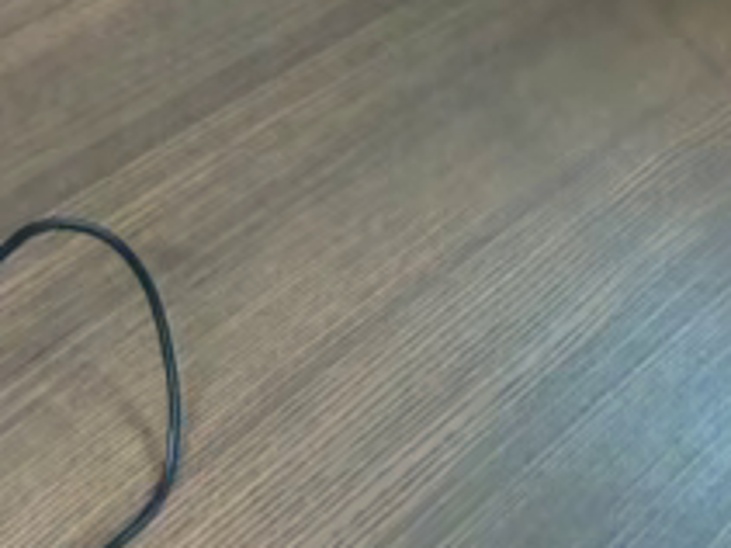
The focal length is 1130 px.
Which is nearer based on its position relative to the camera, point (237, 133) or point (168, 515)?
point (168, 515)

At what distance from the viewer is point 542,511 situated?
14.84 inches

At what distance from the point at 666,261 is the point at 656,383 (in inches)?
2.11

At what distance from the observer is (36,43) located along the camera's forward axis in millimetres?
421

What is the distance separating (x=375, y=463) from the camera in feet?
1.23

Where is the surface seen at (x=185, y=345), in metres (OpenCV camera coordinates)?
(-0.058, 0.024, 0.379)

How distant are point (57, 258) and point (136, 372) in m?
0.05

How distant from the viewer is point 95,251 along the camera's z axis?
1.274 ft

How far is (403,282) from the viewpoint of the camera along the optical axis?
40.6cm

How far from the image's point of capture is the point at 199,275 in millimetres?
392

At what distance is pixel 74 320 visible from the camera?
375 mm

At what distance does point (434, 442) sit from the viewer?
381 millimetres

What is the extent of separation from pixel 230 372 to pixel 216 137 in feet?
0.30

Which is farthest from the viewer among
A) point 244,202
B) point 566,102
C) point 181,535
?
point 566,102

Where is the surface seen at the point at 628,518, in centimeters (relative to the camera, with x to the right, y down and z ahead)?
(9.2, 8.5, 38.1)

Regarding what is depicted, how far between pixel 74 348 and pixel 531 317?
15.9cm

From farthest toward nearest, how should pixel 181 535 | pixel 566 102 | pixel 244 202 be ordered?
1. pixel 566 102
2. pixel 244 202
3. pixel 181 535

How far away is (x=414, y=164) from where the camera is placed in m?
0.43

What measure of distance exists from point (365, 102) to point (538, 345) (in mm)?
116

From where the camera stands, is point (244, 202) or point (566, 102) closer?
point (244, 202)

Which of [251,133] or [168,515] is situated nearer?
[168,515]

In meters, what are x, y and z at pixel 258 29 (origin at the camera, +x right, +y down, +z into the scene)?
(-0.039, -0.093, 0.444)

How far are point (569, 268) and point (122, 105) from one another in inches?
6.81
